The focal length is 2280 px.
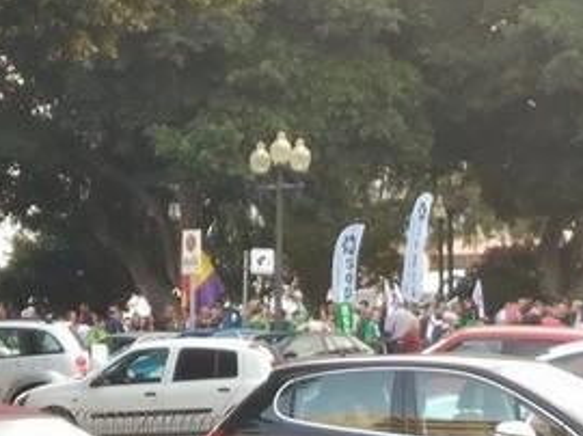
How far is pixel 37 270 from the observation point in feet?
205

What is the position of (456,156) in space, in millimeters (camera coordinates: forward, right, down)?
(53649, 3867, -1438)

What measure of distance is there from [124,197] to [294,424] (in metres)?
39.3

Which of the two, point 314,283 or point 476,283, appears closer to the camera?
point 476,283

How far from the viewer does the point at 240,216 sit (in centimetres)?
5125

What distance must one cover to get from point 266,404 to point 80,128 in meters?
34.6

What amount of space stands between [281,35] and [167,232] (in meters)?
5.86

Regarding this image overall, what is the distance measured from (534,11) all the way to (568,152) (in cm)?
378

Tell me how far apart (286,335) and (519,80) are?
19.4 m

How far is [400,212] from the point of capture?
5886 centimetres

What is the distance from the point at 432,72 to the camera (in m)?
51.6

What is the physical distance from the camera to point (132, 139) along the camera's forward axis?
162 ft

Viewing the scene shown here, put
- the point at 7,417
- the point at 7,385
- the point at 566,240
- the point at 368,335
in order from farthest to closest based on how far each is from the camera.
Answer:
the point at 566,240 > the point at 368,335 > the point at 7,385 > the point at 7,417

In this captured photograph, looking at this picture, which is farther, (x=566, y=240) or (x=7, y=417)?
(x=566, y=240)

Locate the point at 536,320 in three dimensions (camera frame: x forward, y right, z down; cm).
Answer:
(3516, 377, 158)

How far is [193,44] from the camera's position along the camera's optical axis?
47.5 meters

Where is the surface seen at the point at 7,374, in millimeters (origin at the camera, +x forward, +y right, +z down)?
(32628, -4078, 2246)

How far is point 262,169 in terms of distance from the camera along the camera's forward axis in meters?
40.8

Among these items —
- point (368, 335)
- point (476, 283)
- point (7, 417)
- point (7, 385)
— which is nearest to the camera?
point (7, 417)

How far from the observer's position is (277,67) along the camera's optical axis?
157 ft

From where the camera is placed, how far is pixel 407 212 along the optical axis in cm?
5896

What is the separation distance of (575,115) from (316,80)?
5.99 m

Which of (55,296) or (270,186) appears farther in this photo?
(55,296)
